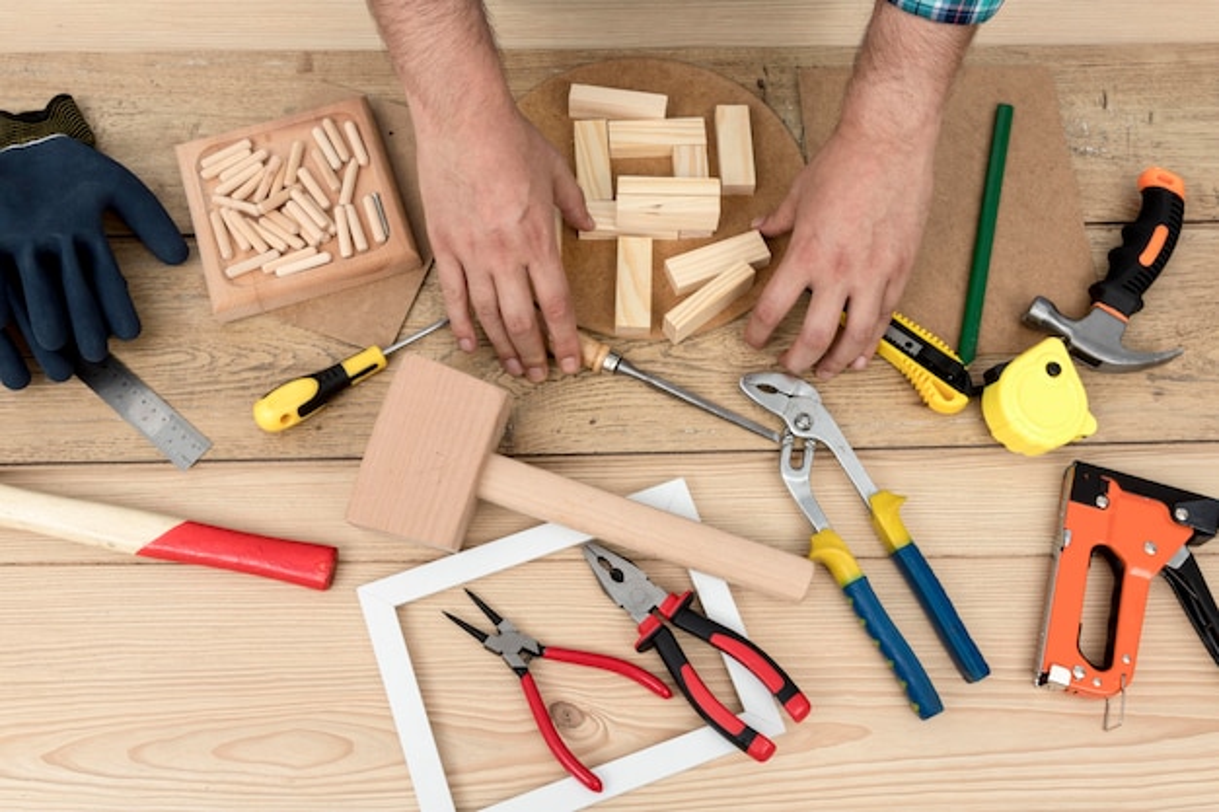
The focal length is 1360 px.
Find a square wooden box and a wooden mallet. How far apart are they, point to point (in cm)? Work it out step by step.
Square wooden box: pixel (324, 275), depth ~ 94.8 cm
Wooden mallet: pixel (468, 468), depth ~ 85.3 cm
Offset in the image plane ~ 17.1 cm
Depth offset = 94.8 - 85.3 = 9.5 cm
Distance = sqrt(offset in the image plane**2 + depth offset**2) = sqrt(17.1**2 + 9.5**2) = 19.6 cm
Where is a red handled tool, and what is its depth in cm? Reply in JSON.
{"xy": [520, 666], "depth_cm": 85.3}
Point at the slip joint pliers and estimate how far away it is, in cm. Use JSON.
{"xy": [885, 524], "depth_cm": 88.1}
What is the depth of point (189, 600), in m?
0.88
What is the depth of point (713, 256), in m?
0.94
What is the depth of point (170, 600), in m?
0.88
